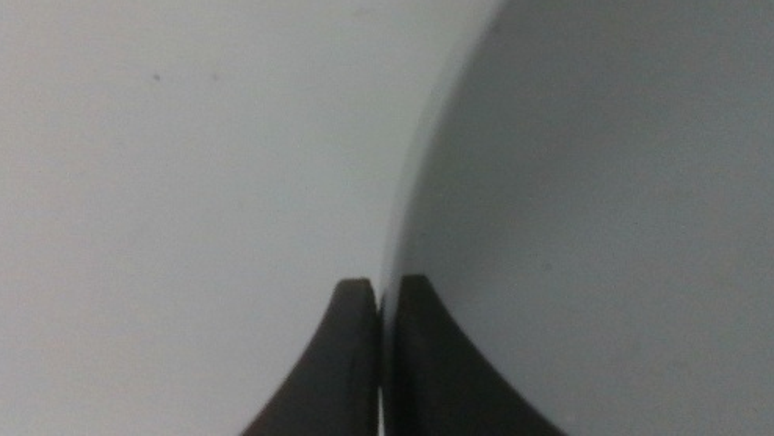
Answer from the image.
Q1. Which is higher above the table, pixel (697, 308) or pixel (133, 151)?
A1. pixel (697, 308)

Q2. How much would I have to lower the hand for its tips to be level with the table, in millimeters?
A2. approximately 73 millimetres

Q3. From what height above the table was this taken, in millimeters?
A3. approximately 187 millimetres

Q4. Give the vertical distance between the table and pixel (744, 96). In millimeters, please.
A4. approximately 45 millimetres

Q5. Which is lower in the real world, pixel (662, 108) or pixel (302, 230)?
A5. pixel (302, 230)

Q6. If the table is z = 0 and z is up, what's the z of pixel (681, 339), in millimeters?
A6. approximately 47 millimetres

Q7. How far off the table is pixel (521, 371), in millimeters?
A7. approximately 54 millimetres

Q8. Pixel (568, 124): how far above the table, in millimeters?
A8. approximately 52 millimetres

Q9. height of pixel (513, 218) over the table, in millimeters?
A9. approximately 54 millimetres

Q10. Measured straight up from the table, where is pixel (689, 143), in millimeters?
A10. approximately 48 millimetres

